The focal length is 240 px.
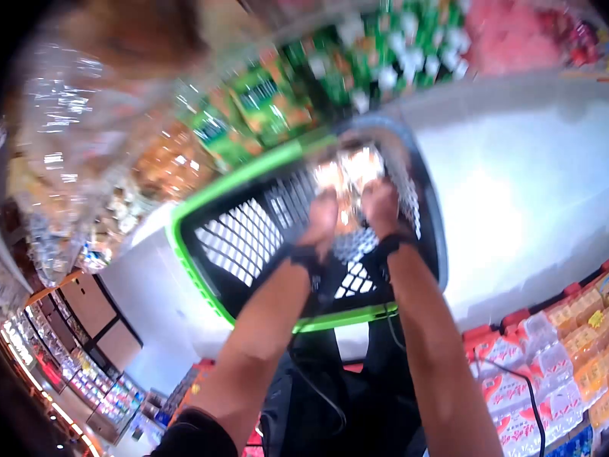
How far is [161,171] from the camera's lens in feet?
1.468

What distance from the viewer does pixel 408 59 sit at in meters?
0.234

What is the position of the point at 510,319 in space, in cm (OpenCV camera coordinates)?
(116.6, 51.7, 86.5)

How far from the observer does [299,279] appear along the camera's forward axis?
0.319 meters

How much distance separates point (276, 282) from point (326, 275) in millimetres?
82

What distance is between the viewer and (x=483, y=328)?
937 millimetres

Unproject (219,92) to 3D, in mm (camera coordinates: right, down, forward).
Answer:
(-131, -205, 296)

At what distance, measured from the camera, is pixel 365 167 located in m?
0.745

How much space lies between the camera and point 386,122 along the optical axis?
0.997 feet

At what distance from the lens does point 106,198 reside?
1.734 ft

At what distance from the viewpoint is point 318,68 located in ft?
0.845

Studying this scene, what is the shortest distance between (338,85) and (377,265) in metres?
0.273

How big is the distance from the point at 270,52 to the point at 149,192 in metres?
0.458

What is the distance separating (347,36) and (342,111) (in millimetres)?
113

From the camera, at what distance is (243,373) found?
0.209 meters

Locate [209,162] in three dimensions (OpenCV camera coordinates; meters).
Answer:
(-0.180, -0.124, 0.406)
